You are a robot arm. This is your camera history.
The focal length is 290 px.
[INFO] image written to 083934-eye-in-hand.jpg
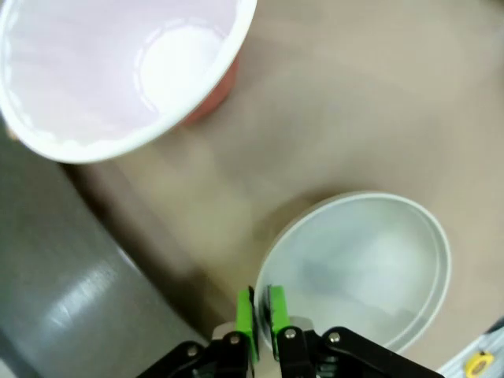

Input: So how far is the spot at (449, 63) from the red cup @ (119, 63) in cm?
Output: roughly 21.3 centimetres
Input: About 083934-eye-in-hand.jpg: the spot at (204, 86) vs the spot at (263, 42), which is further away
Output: the spot at (263, 42)
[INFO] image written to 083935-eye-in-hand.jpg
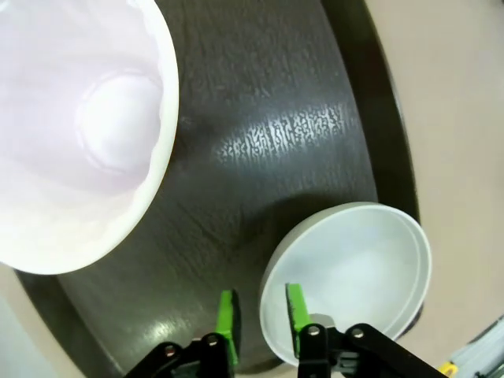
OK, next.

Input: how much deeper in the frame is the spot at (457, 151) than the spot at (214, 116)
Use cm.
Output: roughly 2.8 centimetres
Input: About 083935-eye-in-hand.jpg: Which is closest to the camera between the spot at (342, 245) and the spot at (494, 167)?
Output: the spot at (342, 245)
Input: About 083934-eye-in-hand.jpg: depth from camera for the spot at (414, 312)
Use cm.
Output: roughly 13.6 centimetres
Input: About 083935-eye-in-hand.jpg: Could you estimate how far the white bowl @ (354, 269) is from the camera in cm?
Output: roughly 18.0 centimetres
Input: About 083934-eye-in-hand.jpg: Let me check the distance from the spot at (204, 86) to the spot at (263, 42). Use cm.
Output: roughly 11.1 centimetres
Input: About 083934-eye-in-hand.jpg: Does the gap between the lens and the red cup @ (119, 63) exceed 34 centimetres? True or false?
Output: false
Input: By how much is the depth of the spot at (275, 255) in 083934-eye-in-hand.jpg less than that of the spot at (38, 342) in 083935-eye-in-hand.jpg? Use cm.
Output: 4.6 centimetres
